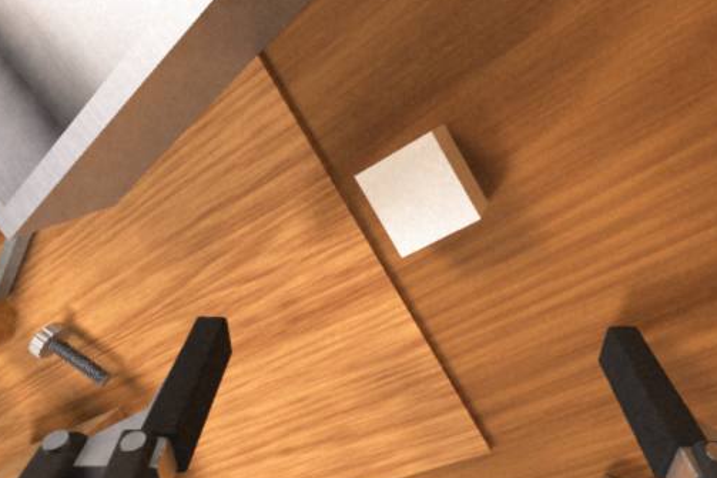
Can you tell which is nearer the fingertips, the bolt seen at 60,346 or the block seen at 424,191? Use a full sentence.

From the fingertips, the nearer of the bolt seen at 60,346 and the block seen at 424,191 is the block.

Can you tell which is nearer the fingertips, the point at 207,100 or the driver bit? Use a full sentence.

From the fingertips, the nearer of the point at 207,100 and the driver bit is the point at 207,100.

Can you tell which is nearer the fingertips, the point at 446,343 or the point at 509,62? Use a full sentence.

From the fingertips, the nearer of the point at 446,343 and the point at 509,62 is the point at 446,343.

